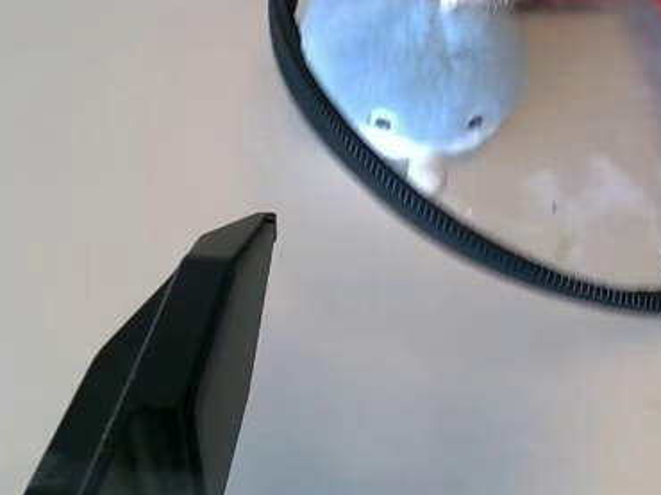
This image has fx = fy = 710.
Depth reading at point (577, 4)? Tell me briefly.
Point (577, 4) has a depth from the camera of 11.5 inches.
Seen from the camera, which is farther off, point (408, 102) or point (542, 56)? Tell me briefly.
Of the pair point (408, 102) and point (542, 56), the one farther out is point (542, 56).
Distance, point (354, 151) to point (408, 102)? Tell me briefly.
Point (354, 151) and point (408, 102) are 0.9 inches apart.
Distance between point (409, 100) and point (577, 4) please
Tell me briefly.
A straight line from point (409, 100) to point (577, 4) would be 4.6 inches long.
